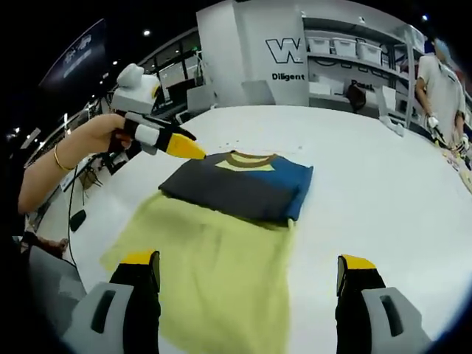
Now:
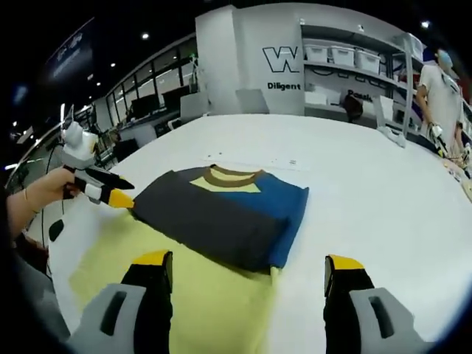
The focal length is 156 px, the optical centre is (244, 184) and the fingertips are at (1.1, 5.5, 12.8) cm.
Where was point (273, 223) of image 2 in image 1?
[287, 190]
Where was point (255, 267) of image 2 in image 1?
[275, 221]
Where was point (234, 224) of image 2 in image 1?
[257, 193]
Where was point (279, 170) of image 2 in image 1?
[289, 154]
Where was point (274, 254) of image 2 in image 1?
[290, 210]
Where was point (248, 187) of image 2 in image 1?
[265, 167]
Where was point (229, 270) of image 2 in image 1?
[255, 225]
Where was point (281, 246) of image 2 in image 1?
[294, 205]
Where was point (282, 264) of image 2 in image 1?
[296, 216]
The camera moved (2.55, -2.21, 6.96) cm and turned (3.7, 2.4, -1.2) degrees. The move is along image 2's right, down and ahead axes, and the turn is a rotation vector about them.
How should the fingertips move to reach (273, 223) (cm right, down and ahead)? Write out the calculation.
Match in image 1: (287, 190)
Lens distortion: small
With the camera's turn undone = (287, 190) rotated by (-3.7, -2.4, 1.2) degrees = (280, 201)
Disparity in y = 201 − 223 = -22 px
Pixels from centre = 201 − 184 = 17 px
Depth = (focal length × move down − pixels from centre × move ahead) ÷ disparity = (156 × (-2.21) − 17 × 6.96) ÷ (-22) = (-344.76 − 118.32) ÷ (-22) = -463.08 ÷ (-22) = 21.0 cm
Right of the camera ≈ 4.1 cm
Down from the camera ≈ 5.4 cm
Offset = (right, down, depth) − fingertips = (4.1, 5.4, 21.0) − (1.1, 5.5, 12.8) = (3.0, -0.1, 8.2) cm
Between the fingers? no
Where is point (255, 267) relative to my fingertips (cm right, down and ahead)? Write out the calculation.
Match in image 1: (275, 221)
Lens distortion: too large to triangulate
Estimated depth ≈ 16.1 cm
Right of the camera ≈ 1.3 cm
Down from the camera ≈ 9.6 cm
Offset = (right, down, depth) − fingertips = (1.3, 9.6, 16.1) − (1.1, 5.5, 12.8) = (0.2, 4.1, 3.3) cm
Between the fingers? no
